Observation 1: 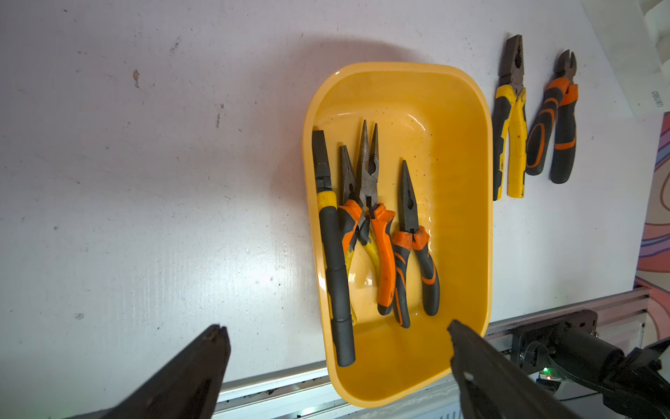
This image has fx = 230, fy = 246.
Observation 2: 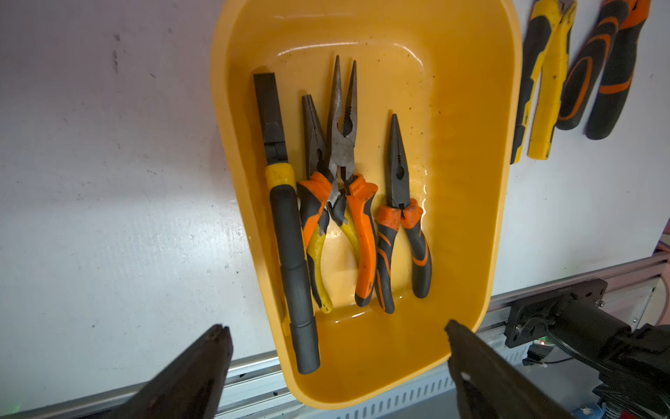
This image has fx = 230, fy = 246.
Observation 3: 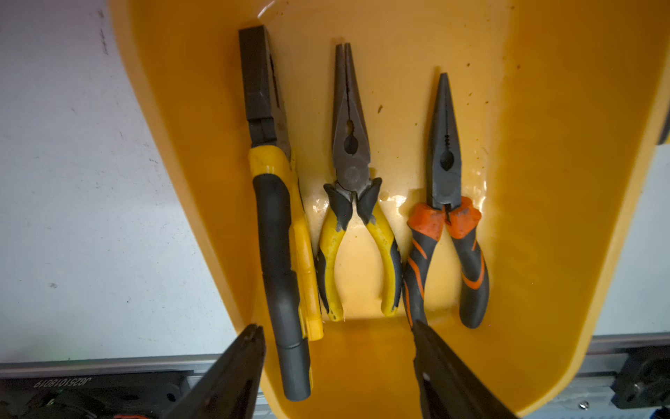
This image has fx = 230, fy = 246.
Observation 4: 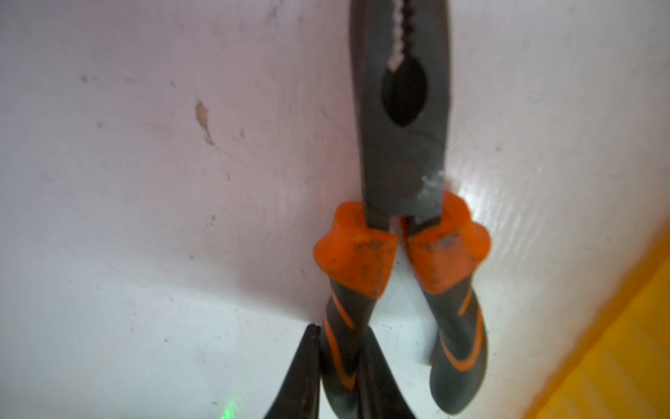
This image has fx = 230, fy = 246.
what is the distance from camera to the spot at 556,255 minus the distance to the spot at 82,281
-25 mm

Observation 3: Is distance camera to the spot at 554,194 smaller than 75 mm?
nope

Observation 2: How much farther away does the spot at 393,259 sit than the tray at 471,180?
49 mm

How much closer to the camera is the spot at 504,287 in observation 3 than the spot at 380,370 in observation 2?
29 mm

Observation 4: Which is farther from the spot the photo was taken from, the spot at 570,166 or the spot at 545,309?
the spot at 545,309

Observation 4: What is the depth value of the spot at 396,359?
111 mm

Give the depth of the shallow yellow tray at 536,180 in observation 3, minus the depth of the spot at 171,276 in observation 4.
29 mm

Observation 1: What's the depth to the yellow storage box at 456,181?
233 mm

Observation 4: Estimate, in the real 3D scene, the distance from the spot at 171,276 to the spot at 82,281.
42 mm

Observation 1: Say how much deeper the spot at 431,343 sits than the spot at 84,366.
61 mm

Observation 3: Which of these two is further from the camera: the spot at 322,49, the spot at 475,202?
the spot at 475,202

